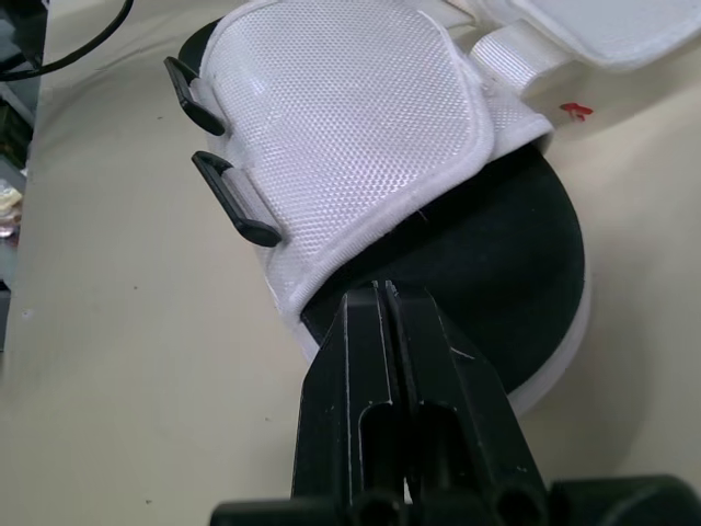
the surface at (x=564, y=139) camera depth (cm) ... 15.6
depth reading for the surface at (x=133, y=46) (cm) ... 26.6
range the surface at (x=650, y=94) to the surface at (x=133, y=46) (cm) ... 28.3
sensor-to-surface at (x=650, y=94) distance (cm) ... 16.3
